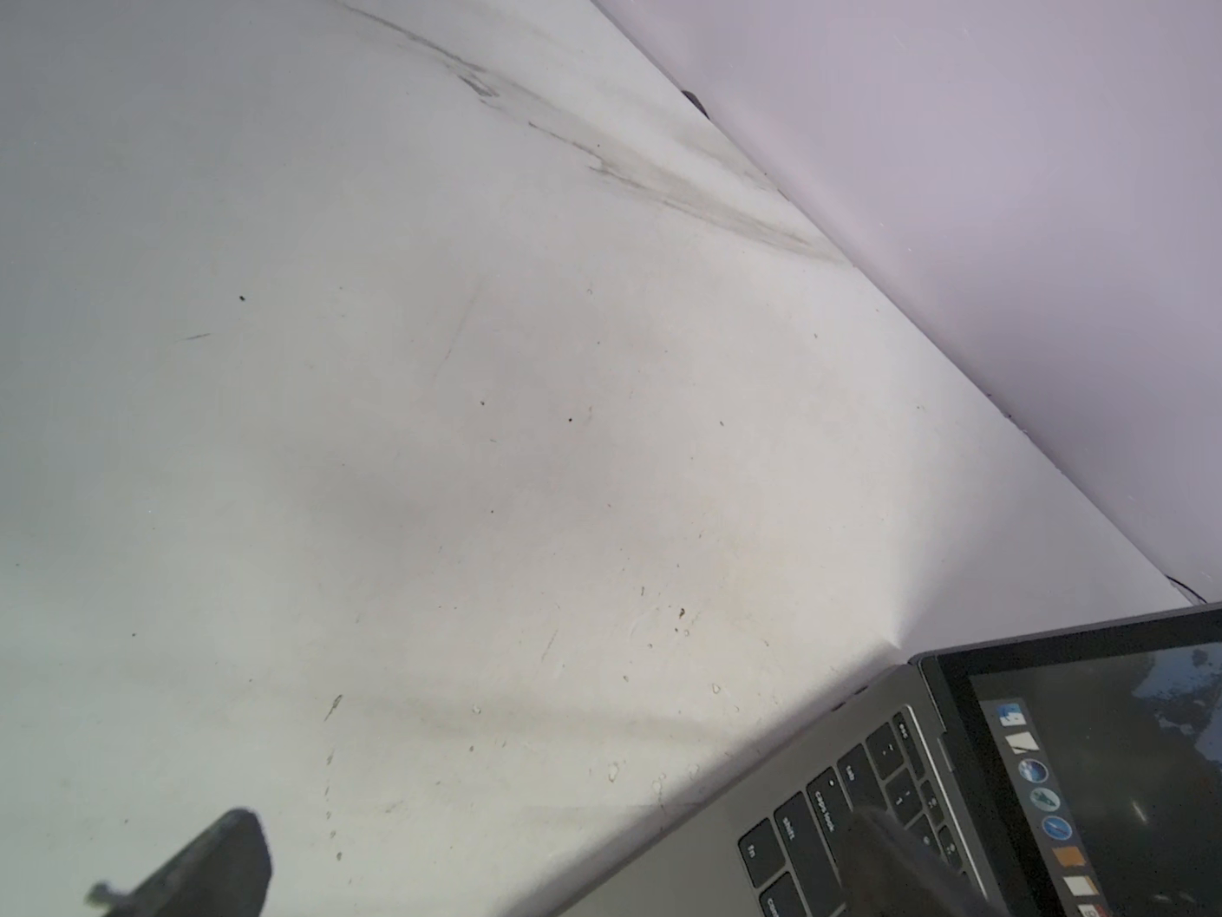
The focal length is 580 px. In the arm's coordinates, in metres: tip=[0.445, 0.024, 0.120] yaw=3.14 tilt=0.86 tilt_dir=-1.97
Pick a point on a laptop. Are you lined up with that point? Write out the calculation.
Laptop: pixel (1151, 775)
Spot straight below the gripper: (434, 781)
Offset right in the picture ≈ 0.251 m
Offset up in the picture ≈ -0.004 m
Picture right, in the arm's axes = (cos(yaw), sin(yaw)) = (cos(3.14), sin(3.14)) = (-1.000, 0.002)
Picture up, in the arm's axes = (-sin(yaw), cos(yaw)) = (-0.002, -1.000)
Move = offset right × picture right + offset up × picture up = 0.251 × (-1.000, 0.002) + (-0.004) × (-0.002, -1.000) = (-0.251, 0.005) m
New position = tip + move = (0.445, 0.024) + (-0.251, 0.005) = (0.194, 0.029) m
Length of the move = √((-0.251)² + 0.005²) = 0.251 m
Lined up (within 0.02 m)? 0.251 ≥ 0.02, so no
